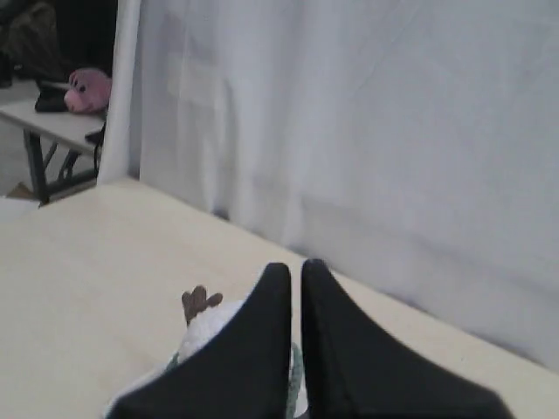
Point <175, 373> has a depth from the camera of 0.06 metres.
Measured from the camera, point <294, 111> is 0.71 metres away.
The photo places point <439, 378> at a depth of 0.06 metres.
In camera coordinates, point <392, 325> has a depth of 0.68 metres.
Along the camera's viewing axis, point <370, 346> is 0.07 metres out.
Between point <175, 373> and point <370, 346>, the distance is 0.03 metres.
